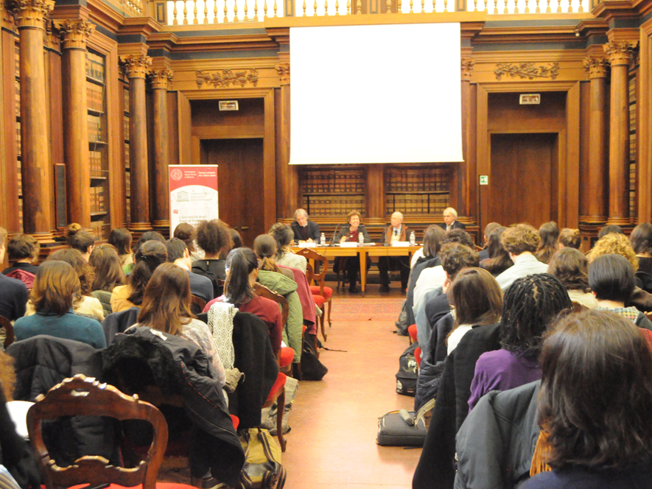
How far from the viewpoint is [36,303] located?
2.75m

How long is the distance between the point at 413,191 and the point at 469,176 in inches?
38.0

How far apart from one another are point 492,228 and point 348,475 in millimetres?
2820

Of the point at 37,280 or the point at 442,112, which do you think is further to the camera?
the point at 442,112

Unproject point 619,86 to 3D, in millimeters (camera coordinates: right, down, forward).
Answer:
(4084, -2202, 9271)

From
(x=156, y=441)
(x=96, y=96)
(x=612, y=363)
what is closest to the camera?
(x=612, y=363)

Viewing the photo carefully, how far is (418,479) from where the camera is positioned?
7.59 feet

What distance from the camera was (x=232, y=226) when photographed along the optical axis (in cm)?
1140

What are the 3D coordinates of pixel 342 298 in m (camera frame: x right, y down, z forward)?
(0.22, 0.72, 8.81)

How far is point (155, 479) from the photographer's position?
192cm

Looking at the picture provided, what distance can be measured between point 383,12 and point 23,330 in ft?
28.6

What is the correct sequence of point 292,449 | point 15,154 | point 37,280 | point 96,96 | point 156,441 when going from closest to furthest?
point 156,441 < point 37,280 < point 292,449 < point 15,154 < point 96,96

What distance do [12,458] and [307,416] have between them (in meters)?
2.69

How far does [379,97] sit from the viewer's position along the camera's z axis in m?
10.1

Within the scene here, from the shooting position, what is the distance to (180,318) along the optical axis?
261 centimetres

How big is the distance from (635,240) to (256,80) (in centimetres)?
706

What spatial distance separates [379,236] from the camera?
10.5 metres

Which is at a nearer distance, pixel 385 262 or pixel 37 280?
pixel 37 280

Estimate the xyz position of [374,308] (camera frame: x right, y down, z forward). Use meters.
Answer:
(0.59, 0.78, 8.06)

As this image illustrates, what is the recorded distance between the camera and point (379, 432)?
3.83 m

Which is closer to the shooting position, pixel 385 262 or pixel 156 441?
pixel 156 441

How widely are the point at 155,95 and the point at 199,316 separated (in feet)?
26.1

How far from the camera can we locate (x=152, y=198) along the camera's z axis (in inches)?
411
